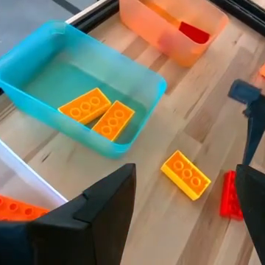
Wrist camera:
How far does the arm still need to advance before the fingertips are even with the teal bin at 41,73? 26.7cm.
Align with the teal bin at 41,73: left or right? Left.
